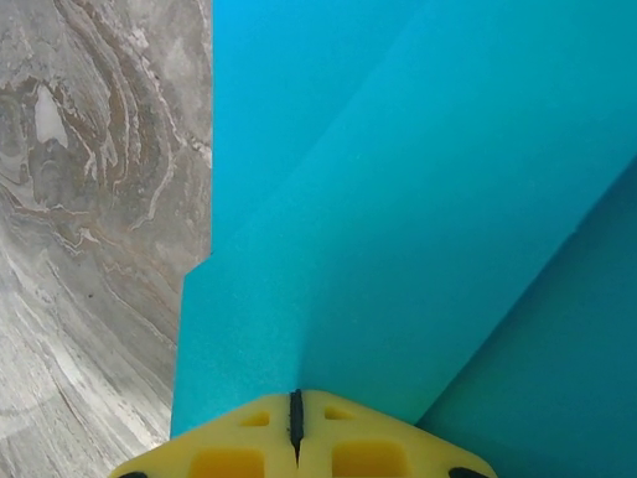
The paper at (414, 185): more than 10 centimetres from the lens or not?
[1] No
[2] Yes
1
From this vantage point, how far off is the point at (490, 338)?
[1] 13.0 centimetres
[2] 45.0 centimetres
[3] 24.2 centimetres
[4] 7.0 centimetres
4
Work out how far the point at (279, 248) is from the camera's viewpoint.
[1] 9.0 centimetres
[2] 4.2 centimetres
1
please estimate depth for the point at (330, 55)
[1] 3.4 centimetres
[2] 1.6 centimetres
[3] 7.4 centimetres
3
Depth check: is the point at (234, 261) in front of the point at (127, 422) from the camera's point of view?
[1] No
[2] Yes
2
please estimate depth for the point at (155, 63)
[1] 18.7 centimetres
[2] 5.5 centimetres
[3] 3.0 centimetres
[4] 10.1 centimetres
4
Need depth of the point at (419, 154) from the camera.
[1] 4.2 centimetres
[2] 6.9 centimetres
2
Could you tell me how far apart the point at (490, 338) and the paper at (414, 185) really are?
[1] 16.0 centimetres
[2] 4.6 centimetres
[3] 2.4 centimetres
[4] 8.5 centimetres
3
